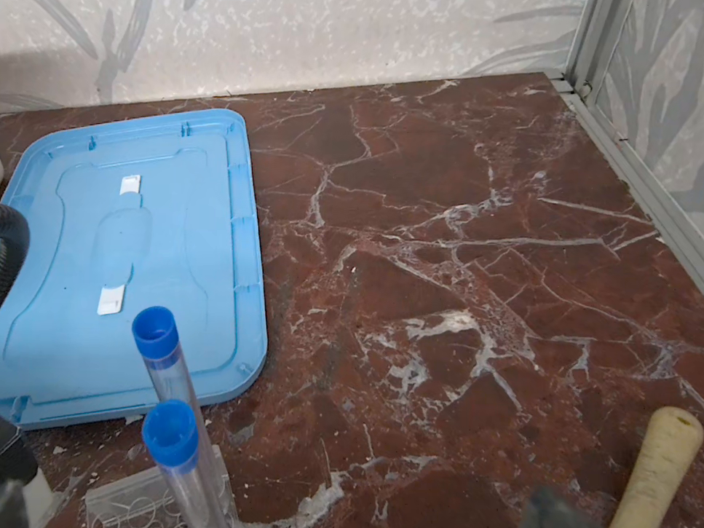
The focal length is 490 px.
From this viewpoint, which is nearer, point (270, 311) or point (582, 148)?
point (270, 311)

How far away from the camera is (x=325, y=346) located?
0.363 m

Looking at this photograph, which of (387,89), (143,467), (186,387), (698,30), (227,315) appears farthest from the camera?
(387,89)

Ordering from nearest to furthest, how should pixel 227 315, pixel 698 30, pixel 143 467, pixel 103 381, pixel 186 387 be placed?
pixel 186 387, pixel 143 467, pixel 103 381, pixel 227 315, pixel 698 30

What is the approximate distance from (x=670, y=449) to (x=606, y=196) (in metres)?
0.234

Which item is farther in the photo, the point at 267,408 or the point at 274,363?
the point at 274,363

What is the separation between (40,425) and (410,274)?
0.287m

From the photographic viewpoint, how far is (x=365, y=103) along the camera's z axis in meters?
0.571

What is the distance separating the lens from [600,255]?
16.85 inches

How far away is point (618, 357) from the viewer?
369 millimetres

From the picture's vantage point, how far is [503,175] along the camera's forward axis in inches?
19.24

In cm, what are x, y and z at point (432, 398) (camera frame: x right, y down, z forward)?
(4.8, 8.1, 34.2)

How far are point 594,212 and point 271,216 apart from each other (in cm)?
27.8

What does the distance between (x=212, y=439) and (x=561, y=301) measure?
267mm

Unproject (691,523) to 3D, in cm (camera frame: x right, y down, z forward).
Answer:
(17.4, 12.6, 30.6)

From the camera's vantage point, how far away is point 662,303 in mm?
399

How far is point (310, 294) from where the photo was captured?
39.1cm

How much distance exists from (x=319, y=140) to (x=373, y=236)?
145 mm

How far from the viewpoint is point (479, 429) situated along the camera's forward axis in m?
0.331

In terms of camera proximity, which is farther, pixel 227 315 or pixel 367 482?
pixel 227 315

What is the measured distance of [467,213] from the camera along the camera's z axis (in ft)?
1.497

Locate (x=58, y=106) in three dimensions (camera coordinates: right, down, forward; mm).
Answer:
(-405, -203, 607)

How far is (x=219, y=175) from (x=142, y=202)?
3.11 inches
